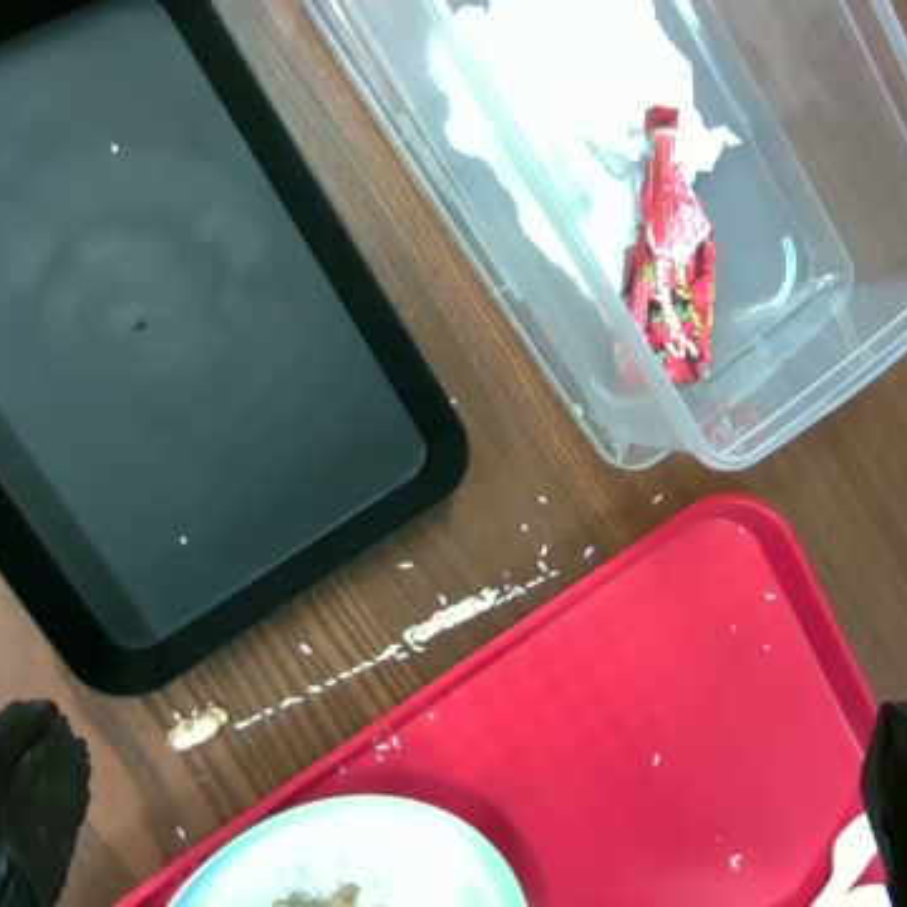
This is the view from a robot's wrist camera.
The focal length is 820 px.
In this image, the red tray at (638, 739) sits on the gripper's right.
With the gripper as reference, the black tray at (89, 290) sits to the left.
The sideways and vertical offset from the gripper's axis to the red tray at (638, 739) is 3.4 inches to the right and 9.9 inches down.
